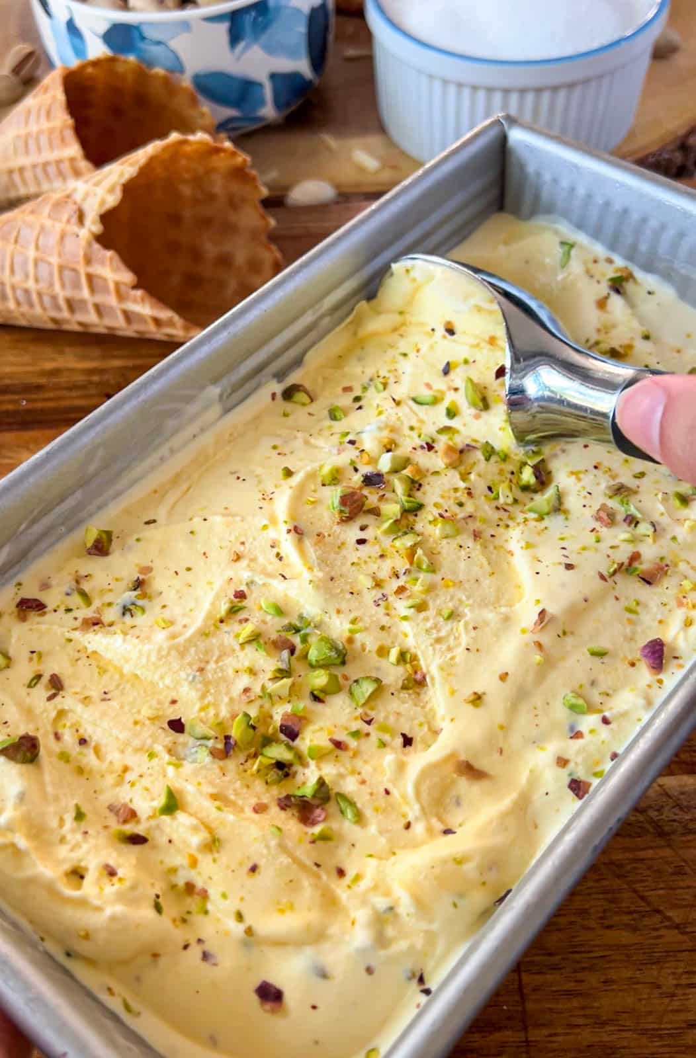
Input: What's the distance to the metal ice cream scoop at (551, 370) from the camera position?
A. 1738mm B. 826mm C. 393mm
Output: C
